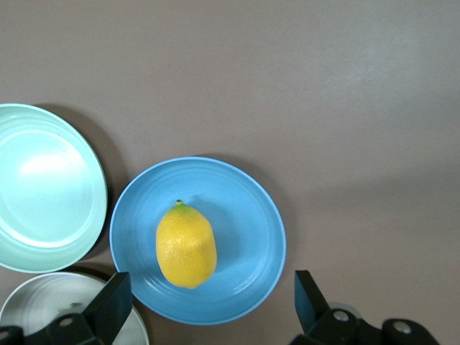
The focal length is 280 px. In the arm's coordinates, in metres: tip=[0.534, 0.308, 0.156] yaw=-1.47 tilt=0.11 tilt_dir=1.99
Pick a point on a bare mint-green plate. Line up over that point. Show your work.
Bare mint-green plate: at (43, 187)
Spot straight below the gripper: (235, 207)
Gap right in the image ≈ -0.224 m
Gap up in the image ≈ 0.021 m
Image right, in the arm's axes = (cos(yaw), sin(yaw)) = (cos(-1.47), sin(-1.47)) = (0.101, -0.995)
Image up, in the arm's axes = (-sin(yaw), cos(yaw)) = (0.995, 0.101)
Move = gap right × image right + gap up × image up = -0.224 × (0.101, -0.995) + 0.021 × (0.995, 0.101) = (-0.002, 0.225) m
New position = tip + move = (0.534, 0.308) + (-0.002, 0.225) = (0.532, 0.533) m
Distance to move = √((-0.002)² + 0.225²) = 0.225 m
Already lined up (within 0.02 m)? 0.225 ≥ 0.02, so no
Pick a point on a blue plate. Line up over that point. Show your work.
Blue plate: at (244, 215)
Spot straight below the gripper: (235, 207)
Gap right in the image ≈ 0.010 m
Gap up in the image ≈ -0.010 m
Image right, in the arm's axes = (cos(yaw), sin(yaw)) = (cos(-1.47), sin(-1.47)) = (0.101, -0.995)
Image up, in the arm's axes = (-sin(yaw), cos(yaw)) = (0.995, 0.101)
Move = gap right × image right + gap up × image up = 0.010 × (0.101, -0.995) + (-0.010) × (0.995, 0.101) = (-0.009, -0.011) m
New position = tip + move = (0.534, 0.308) + (-0.009, -0.011) = (0.525, 0.297) m
Distance to move = √((-0.009)² + (-0.011)²) = 0.014 m
Already lined up (within 0.02 m)? 0.014 < 0.02, so yes
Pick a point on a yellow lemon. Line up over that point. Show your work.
Yellow lemon: at (186, 246)
Spot straight below the gripper: (235, 207)
Gap right in the image ≈ -0.043 m
Gap up in the image ≈ -0.027 m
Image right, in the arm's axes = (cos(yaw), sin(yaw)) = (cos(-1.47), sin(-1.47)) = (0.101, -0.995)
Image up, in the arm's axes = (-sin(yaw), cos(yaw)) = (0.995, 0.101)
Move = gap right × image right + gap up × image up = -0.043 × (0.101, -0.995) + (-0.027) × (0.995, 0.101) = (-0.031, 0.040) m
New position = tip + move = (0.534, 0.308) + (-0.031, 0.040) = (0.503, 0.348) m
Distance to move = √((-0.031)² + 0.040²) = 0.051 m
Already lined up (within 0.02 m)? 0.051 ≥ 0.02, so no
